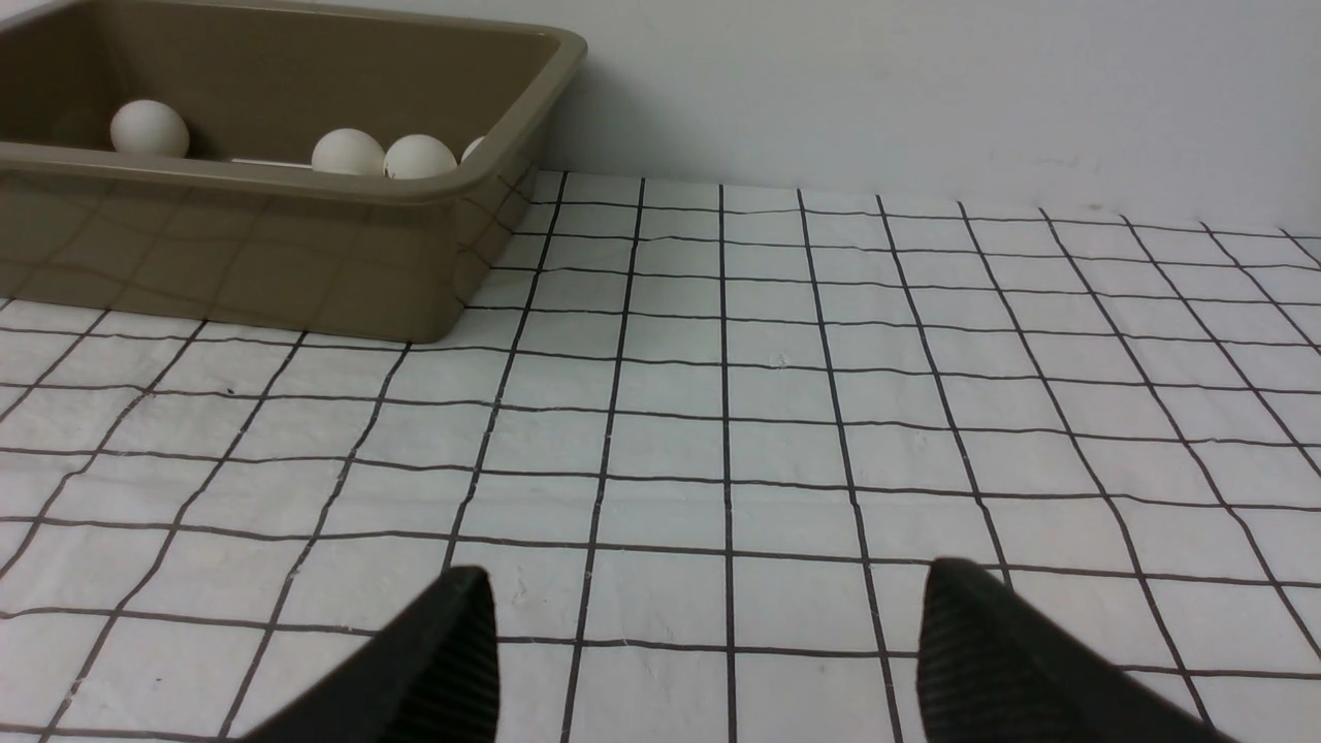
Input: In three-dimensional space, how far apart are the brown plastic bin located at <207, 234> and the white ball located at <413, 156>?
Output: They're about 14.4 centimetres apart.
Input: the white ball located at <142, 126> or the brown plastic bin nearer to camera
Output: The brown plastic bin is the nearer one.
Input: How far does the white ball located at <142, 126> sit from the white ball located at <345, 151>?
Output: About 12.3 centimetres apart.
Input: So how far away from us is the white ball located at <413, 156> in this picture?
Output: I'd estimate 51.0 centimetres.
